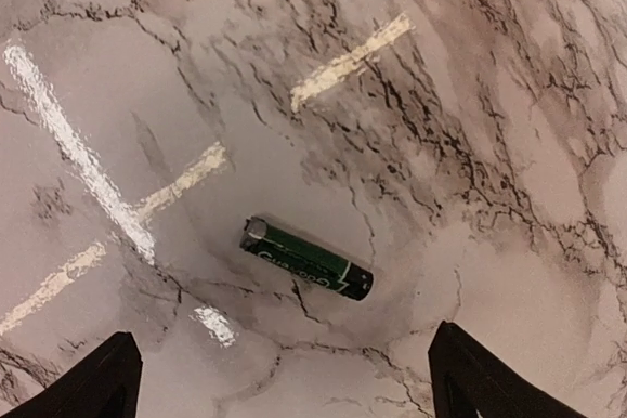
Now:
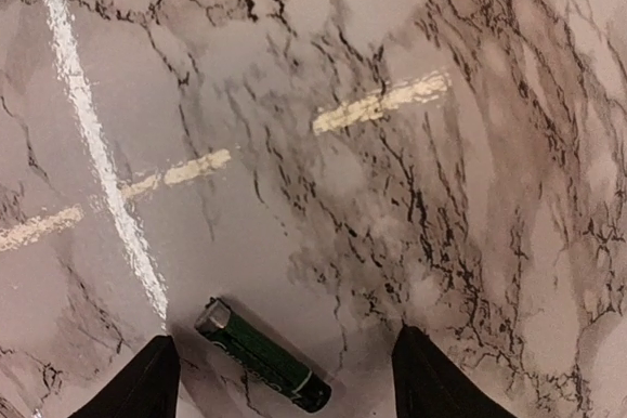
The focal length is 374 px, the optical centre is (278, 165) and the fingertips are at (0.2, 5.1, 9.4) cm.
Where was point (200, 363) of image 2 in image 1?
[253, 285]
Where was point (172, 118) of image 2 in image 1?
[175, 80]
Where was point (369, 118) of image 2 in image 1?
[330, 34]
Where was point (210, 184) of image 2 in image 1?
[220, 123]
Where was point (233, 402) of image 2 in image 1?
[293, 317]
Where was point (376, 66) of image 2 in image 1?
out of view
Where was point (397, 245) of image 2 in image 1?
[386, 130]
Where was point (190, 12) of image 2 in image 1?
out of view
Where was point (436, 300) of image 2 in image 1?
[435, 170]
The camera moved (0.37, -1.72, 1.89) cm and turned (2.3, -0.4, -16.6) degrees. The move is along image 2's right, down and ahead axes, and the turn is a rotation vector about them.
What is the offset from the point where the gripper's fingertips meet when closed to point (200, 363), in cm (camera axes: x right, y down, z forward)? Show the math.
Same point in image 1: (253, 285)
Lens distortion: too large to triangulate
Estimated depth: about 9.5 cm
Right of the camera: about -2.2 cm
Down from the camera: about 5.7 cm
Offset = (right, down, depth) - fingertips = (-2.2, 5.7, 9.5) - (0.2, 5.1, 9.4) = (-2.4, 0.6, 0.1) cm
Between the fingers? maybe
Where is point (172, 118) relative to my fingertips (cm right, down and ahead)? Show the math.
Same point in image 1: (175, 80)
Lens distortion: too large to triangulate
Estimated depth: about 8.8 cm
Right of the camera = (x - centre x) * depth / focal length = (172 - 278) * 8.8 / 374 = -2.5 cm
Down from the camera = (y - centre y) * depth / focal length = (118 - 165) * 8.8 / 374 = -1.1 cm
Offset = (right, down, depth) - fingertips = (-2.5, -1.1, 8.8) - (0.2, 5.1, 9.4) = (-2.7, -6.2, -0.6) cm
Between the fingers? no
